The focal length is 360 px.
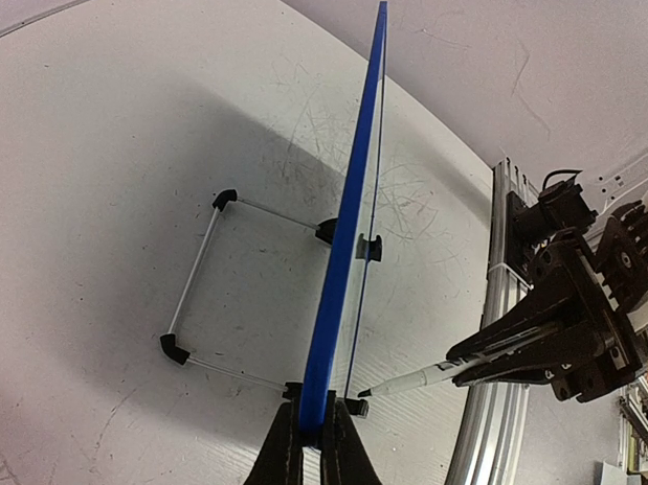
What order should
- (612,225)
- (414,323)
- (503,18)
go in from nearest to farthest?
(612,225) < (414,323) < (503,18)

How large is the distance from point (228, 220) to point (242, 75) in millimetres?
222

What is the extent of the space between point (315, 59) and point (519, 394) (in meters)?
0.58

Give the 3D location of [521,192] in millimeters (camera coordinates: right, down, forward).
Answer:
(398, -97, 637)

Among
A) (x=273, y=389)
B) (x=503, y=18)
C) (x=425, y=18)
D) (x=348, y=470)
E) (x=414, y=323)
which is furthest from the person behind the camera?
(x=425, y=18)

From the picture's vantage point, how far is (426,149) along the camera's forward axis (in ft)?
1.81

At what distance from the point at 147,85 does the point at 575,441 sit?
788mm

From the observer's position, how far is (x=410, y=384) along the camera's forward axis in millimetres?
172

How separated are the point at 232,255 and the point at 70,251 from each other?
0.454 feet

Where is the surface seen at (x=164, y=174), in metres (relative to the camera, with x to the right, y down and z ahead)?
(-0.146, -0.063, 0.302)

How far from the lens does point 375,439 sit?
11.19 inches

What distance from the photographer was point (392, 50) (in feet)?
1.98

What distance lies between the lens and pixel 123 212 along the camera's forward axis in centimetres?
26.6

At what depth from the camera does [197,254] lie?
28.5 centimetres

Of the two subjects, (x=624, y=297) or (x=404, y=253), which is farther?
(x=404, y=253)

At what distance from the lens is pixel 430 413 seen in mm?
325

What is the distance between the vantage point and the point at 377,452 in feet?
0.92

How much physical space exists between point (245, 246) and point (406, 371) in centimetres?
19.9

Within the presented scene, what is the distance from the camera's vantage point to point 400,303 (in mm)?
371

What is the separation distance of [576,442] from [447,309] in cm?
36.4

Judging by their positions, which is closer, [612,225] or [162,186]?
[612,225]

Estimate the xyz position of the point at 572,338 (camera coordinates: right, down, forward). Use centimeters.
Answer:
(13.1, 5.1, 15.2)

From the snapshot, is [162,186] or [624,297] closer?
[624,297]
